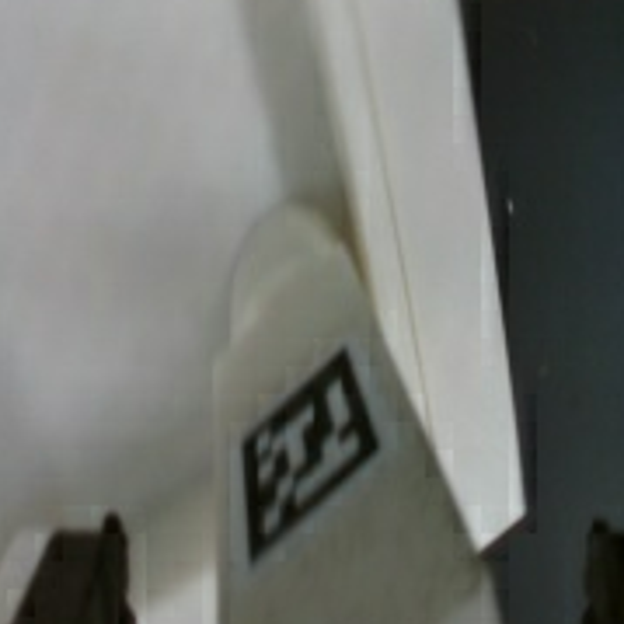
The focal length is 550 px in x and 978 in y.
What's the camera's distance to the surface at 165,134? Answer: Somewhere near 13.8 centimetres.
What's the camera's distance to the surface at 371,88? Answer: Somewhere near 11.5 centimetres.
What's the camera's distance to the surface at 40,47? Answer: Somewhere near 13.0 centimetres.
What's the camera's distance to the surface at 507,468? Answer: Somewhere near 14.0 centimetres.
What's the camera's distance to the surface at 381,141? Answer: Somewhere near 11.8 centimetres.
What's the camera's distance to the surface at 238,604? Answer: Somewhere near 7.9 centimetres.
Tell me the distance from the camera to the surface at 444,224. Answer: Roughly 12.4 centimetres.
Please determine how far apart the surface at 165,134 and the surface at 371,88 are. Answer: The distance is about 5.4 centimetres.
